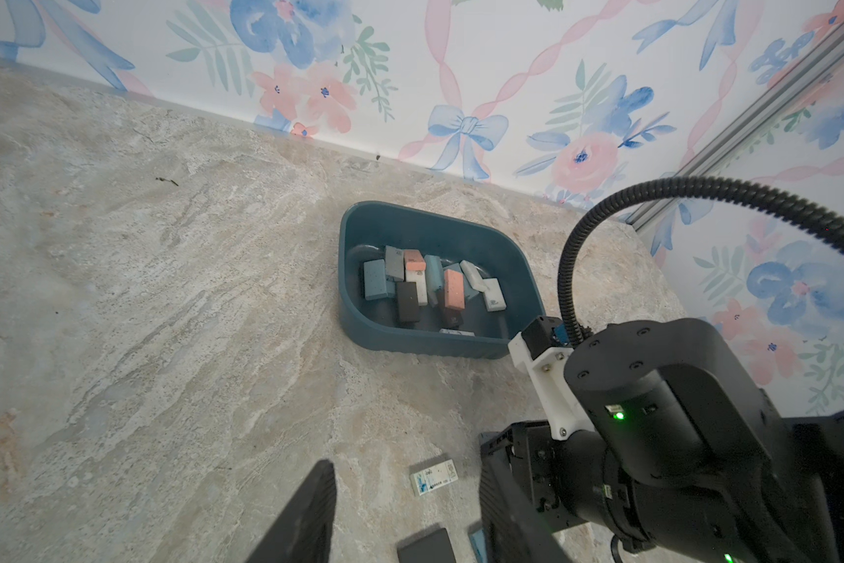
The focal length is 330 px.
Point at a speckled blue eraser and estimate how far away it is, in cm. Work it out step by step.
Pixel: (375, 279)
Edges: (372, 260), (377, 298)
Span in the image = √((377 - 372)² + (298 - 260)²) = 38 px
Real span ≈ 4.5 cm
Depth = focal length · real span / span in the image = 330 · 4.5 / 38 = 39.1 cm
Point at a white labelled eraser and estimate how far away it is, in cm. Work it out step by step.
Pixel: (431, 478)
Edges: (413, 486), (454, 468)
Span in the image = √((454 - 413)² + (486 - 468)²) = 45 px
Real span ≈ 4.2 cm
Depth = focal length · real span / span in the image = 330 · 4.2 / 45 = 30.8 cm
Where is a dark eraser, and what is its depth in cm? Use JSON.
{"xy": [408, 306], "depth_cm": 38.1}
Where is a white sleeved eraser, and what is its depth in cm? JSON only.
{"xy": [493, 292], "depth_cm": 45.4}
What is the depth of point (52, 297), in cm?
27.8
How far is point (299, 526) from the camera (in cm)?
6.8
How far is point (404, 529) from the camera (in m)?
0.28
